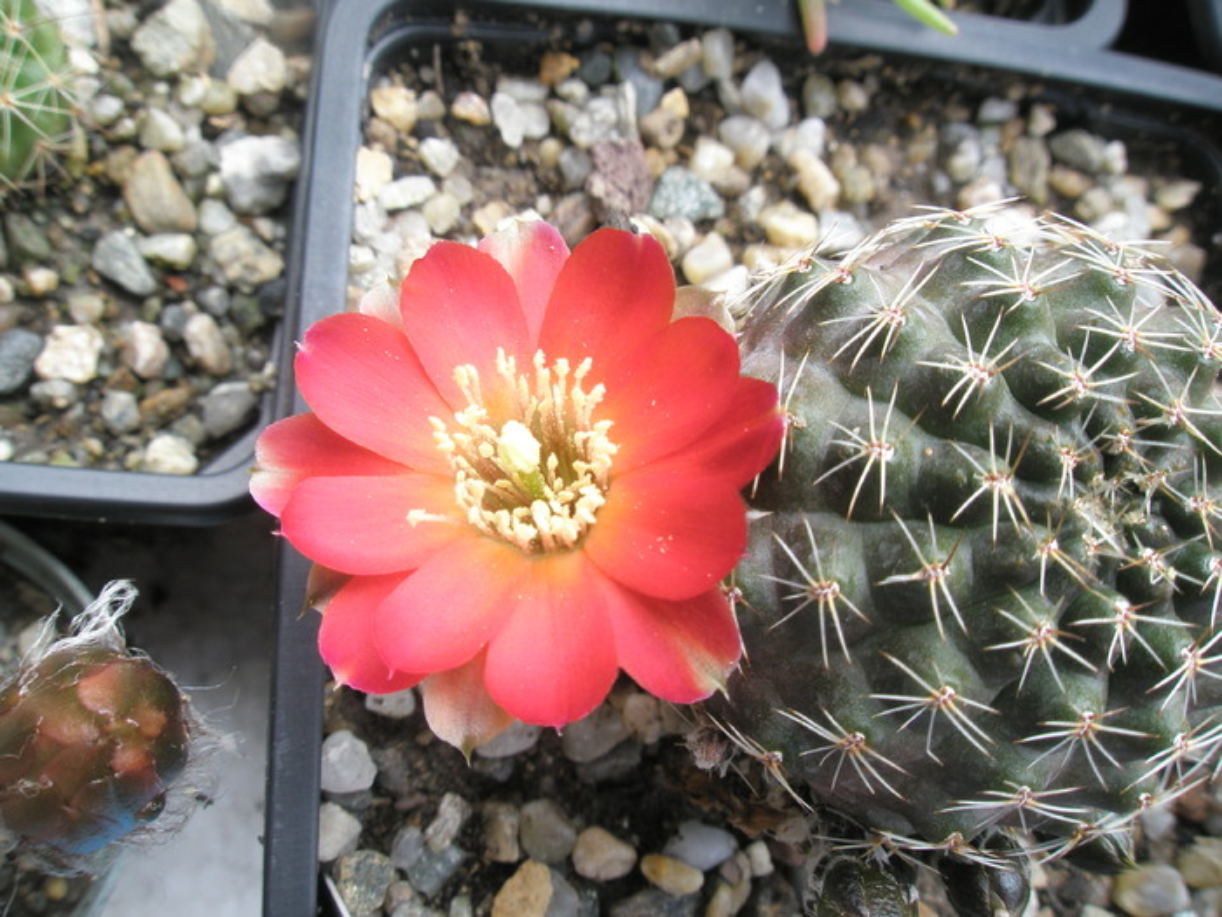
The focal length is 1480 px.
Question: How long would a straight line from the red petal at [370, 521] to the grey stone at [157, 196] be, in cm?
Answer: approximately 6.0 centimeters

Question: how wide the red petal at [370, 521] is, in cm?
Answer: approximately 0.7 centimeters

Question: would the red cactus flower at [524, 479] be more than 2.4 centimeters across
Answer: yep

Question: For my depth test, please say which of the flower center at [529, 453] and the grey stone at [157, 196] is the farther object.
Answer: the grey stone

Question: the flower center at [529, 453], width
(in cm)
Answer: approximately 1.3 centimeters

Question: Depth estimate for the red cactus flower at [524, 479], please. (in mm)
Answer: approximately 117 millimeters

